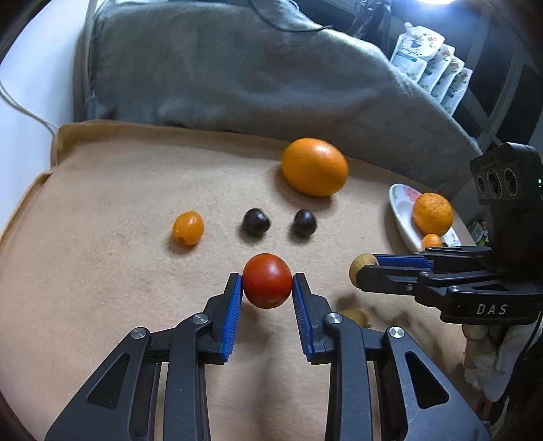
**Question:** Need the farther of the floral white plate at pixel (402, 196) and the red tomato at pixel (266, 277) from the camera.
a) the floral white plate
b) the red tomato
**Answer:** a

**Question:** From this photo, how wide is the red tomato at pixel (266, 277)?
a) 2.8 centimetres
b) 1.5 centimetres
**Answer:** a

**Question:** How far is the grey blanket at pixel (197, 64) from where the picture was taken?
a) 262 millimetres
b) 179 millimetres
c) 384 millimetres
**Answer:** b

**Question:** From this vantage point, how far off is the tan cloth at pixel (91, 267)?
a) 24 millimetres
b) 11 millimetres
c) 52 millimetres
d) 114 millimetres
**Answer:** d

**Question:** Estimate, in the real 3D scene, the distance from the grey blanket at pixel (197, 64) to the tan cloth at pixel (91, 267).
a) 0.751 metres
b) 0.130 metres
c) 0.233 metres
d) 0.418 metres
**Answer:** c

